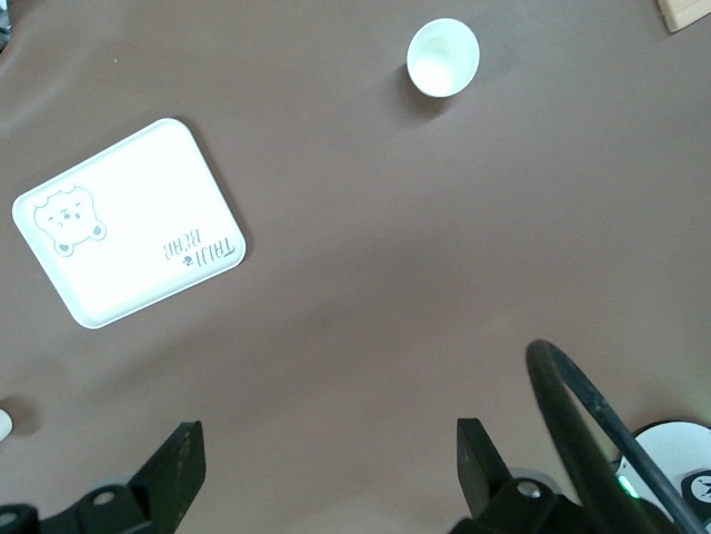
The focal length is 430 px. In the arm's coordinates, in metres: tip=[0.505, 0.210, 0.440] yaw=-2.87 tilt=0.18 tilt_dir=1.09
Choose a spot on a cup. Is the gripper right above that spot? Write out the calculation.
Cup: pixel (442, 52)
Going straight down, the gripper lands at: (386, 234)
Gap right in the image ≈ 0.063 m
Gap up in the image ≈ 0.212 m
Image right, in the arm's axes = (cos(yaw), sin(yaw)) = (cos(-2.87), sin(-2.87)) = (-0.963, -0.268)
Image up, in the arm's axes = (-sin(yaw), cos(yaw)) = (0.268, -0.963)
Move = gap right × image right + gap up × image up = 0.063 × (-0.963, -0.268) + 0.212 × (0.268, -0.963) = (-0.004, -0.221) m
New position = tip + move = (0.505, 0.210) + (-0.004, -0.221) = (0.501, -0.011) m
Length of the move = √((-0.004)² + (-0.221)²) = 0.221 m
Lined up (within 0.02 m)? 0.221 ≥ 0.02, so no
